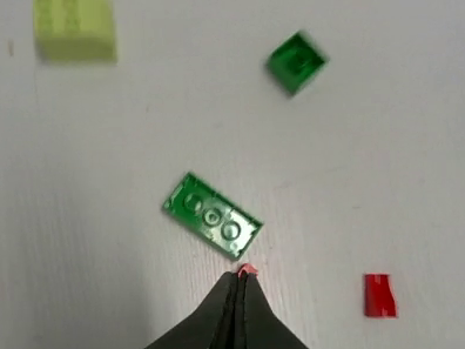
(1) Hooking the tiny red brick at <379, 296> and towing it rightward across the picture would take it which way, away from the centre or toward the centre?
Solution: away from the centre
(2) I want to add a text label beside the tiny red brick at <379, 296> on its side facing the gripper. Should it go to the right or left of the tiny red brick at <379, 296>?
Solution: left
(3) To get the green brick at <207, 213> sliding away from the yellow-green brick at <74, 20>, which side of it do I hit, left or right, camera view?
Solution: left
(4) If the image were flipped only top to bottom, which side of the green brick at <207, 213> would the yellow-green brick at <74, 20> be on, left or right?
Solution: left
